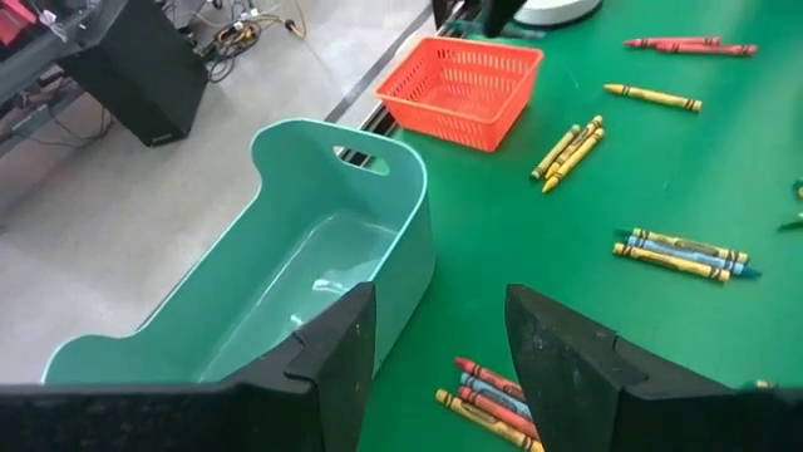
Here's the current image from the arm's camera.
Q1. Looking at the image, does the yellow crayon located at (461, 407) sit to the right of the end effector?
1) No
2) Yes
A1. 2) Yes

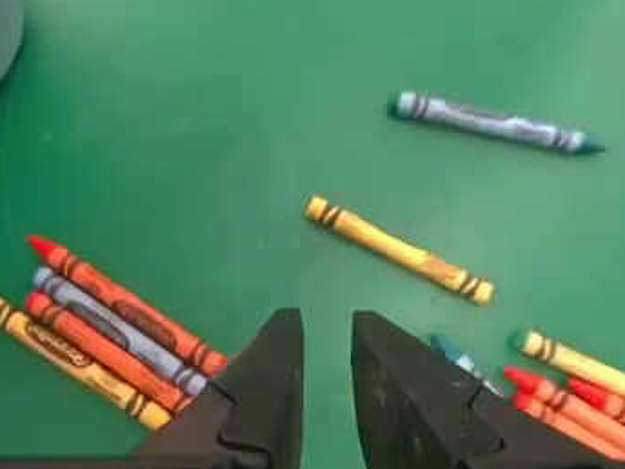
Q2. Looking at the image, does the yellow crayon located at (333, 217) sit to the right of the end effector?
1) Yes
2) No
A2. 1) Yes

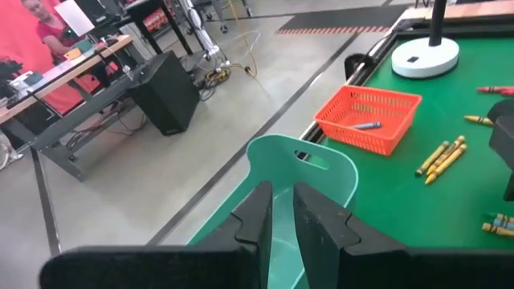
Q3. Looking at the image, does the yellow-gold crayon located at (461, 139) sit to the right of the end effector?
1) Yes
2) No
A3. 1) Yes

